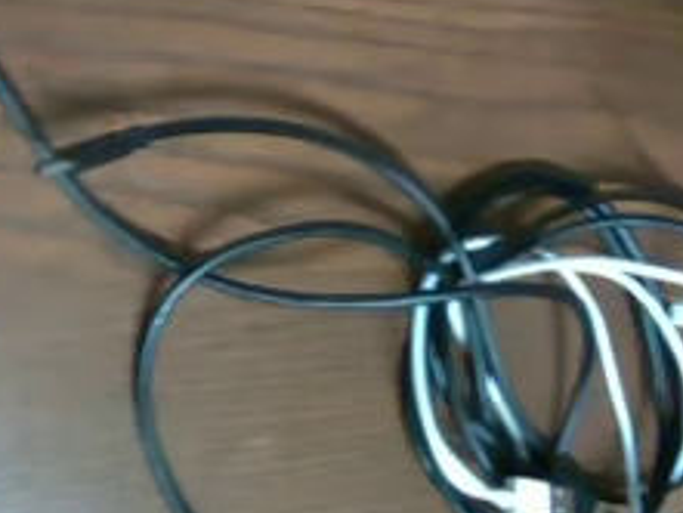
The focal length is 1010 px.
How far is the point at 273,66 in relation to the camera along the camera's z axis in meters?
0.310

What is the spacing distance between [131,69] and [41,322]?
0.250 feet

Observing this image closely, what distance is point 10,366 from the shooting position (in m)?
0.272

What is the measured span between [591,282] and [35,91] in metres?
0.211

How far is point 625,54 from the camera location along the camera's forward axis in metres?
0.382

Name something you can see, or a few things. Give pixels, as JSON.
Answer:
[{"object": "tangled cables", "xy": [452, 397]}]

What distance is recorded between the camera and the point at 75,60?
0.916 feet

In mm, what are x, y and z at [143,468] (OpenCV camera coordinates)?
(-60, 64, 294)

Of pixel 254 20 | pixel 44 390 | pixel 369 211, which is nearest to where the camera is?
pixel 44 390

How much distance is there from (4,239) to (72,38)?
2.31 inches

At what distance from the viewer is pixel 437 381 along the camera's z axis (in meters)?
0.340

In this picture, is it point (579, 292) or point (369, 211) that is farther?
point (579, 292)

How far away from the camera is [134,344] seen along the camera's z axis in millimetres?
291

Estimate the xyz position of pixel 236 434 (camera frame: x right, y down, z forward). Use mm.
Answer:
(-33, 56, 309)

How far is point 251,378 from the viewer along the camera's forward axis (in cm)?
31.1

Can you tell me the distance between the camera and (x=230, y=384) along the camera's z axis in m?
0.307

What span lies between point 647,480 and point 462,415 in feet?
0.310

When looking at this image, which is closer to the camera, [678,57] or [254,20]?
[254,20]
